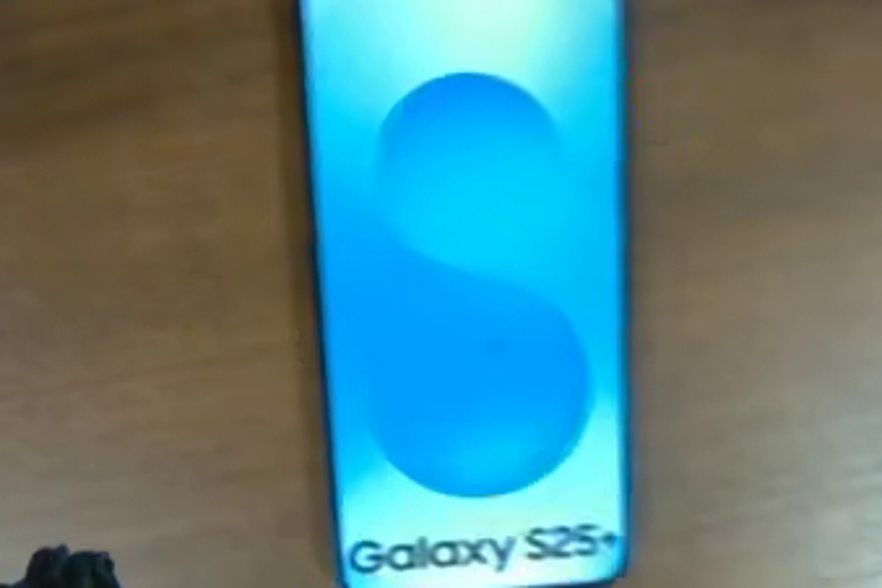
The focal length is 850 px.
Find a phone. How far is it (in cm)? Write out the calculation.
Pixel: (461, 40)
Endpoints: (315, 280), (626, 265)
Apparent size = √((626 − 315)² + (280 − 265)²) = 311 px
True size ≈ 7.5 cm
Depth = focal length × true size ÷ apparent size = 850 × 7.5 ÷ 311 = 20.5 cm
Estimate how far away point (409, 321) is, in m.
0.203
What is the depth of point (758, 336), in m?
0.225
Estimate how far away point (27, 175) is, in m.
0.195
